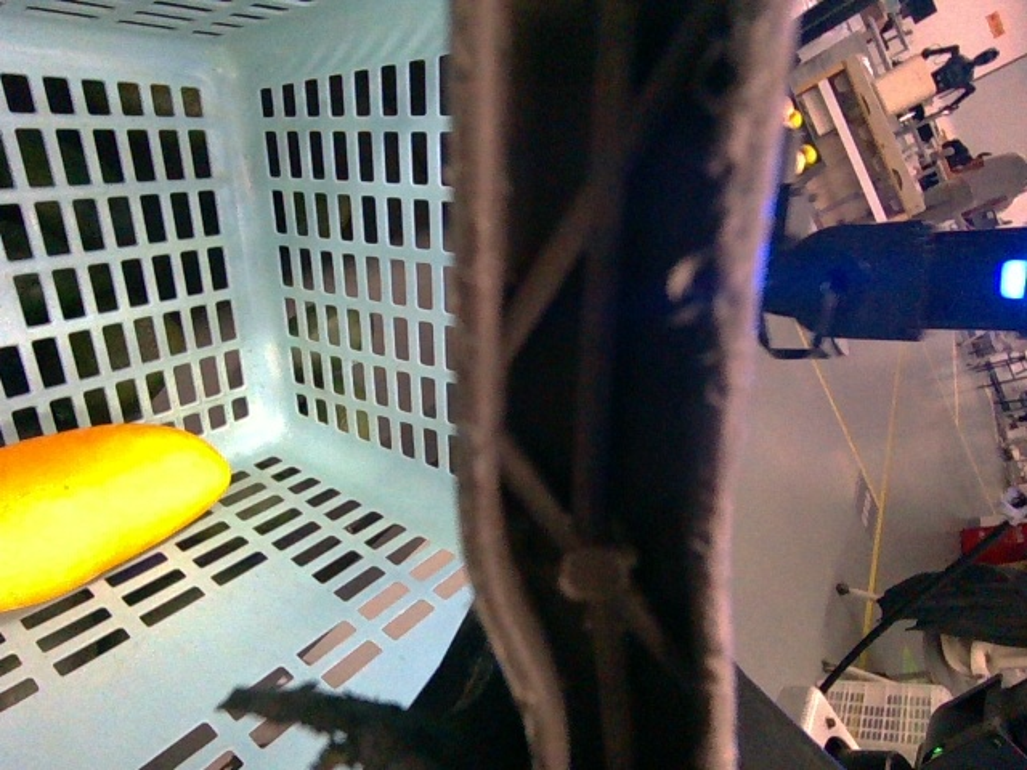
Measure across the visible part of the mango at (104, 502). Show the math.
True size ≈ 5.7 cm
Edge pixels: (83, 429), (122, 563)
Apparent size = √((122 - 83)² + (563 - 429)²) = 140 px
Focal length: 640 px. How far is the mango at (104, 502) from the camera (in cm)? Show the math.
Depth = focal length × true size / apparent size = 640 × 5.7 / 140 = 26.1 cm
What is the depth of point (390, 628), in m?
0.25
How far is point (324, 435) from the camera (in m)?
0.35
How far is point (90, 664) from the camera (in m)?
0.23
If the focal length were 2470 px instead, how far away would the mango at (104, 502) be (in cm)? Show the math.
Depth = focal length × true size / apparent size = 2470 × 5.7 / 140 = 100.6 cm
